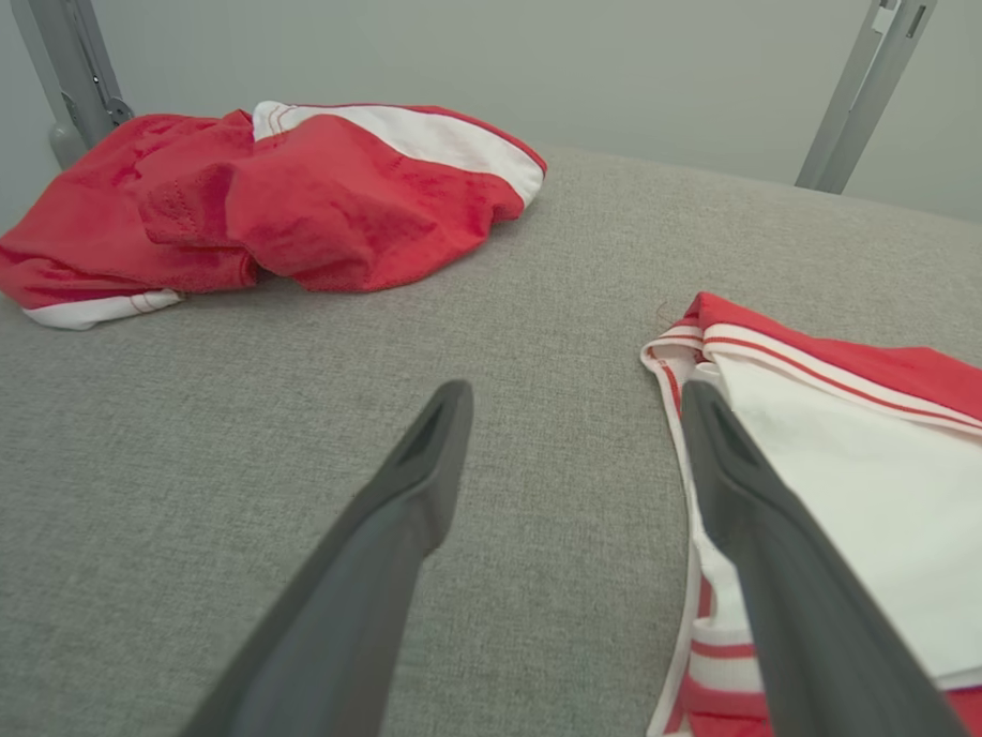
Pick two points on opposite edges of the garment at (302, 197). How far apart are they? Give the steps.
True span ≈ 27.6 cm
Opposite edges: (2, 237), (544, 166)
Span in the image = √((544 - 2)² + (237 - 166)²) = 547 px
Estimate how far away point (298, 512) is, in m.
0.169
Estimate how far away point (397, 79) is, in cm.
68.4
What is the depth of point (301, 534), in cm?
16.5
